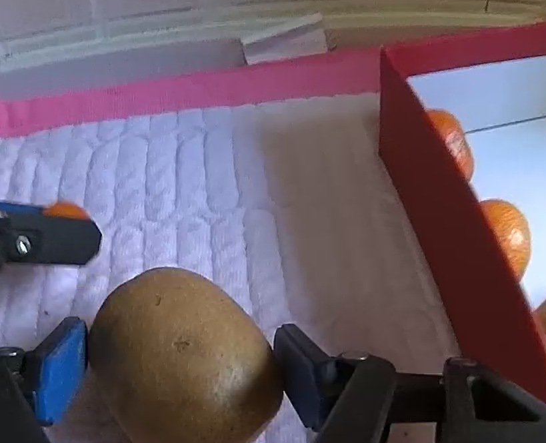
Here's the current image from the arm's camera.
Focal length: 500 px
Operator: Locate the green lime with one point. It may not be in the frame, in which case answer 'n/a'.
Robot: n/a
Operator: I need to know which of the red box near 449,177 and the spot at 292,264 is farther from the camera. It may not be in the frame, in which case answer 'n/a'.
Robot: The spot at 292,264
